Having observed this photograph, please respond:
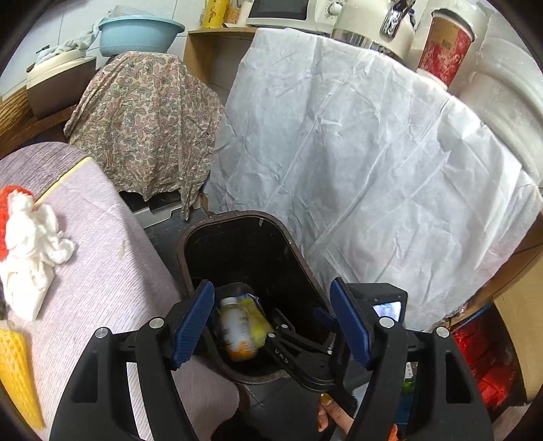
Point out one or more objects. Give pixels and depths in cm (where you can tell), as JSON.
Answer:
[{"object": "white microwave", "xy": [277, 12]}, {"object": "cream appliance", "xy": [373, 31]}, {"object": "red patterned canister", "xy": [444, 51]}, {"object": "light blue basin", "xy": [139, 33]}, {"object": "creased white sheet", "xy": [356, 135], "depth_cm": 30.6}, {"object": "ribbed mauve cover", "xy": [112, 271], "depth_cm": 12.4}]

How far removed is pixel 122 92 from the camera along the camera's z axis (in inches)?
15.63

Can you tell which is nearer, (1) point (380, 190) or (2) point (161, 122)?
(1) point (380, 190)

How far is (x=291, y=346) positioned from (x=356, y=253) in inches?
8.72

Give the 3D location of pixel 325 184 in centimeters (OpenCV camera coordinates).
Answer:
(9.9, -8.2, 37.9)

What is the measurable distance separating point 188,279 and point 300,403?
0.738 m

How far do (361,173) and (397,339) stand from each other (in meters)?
0.304

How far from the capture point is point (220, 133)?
23.72 inches

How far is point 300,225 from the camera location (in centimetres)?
47.4

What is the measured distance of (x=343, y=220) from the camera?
1.186ft

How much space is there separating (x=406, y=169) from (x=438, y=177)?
0.180 ft

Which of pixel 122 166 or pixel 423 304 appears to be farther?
pixel 122 166

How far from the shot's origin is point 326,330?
1.026 feet

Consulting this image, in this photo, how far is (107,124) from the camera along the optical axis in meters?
0.430

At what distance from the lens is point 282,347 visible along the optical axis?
183 millimetres

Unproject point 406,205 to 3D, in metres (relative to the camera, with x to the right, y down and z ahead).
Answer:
(0.207, -0.035, 0.273)

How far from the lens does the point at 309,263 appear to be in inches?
18.04

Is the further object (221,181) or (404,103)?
(221,181)
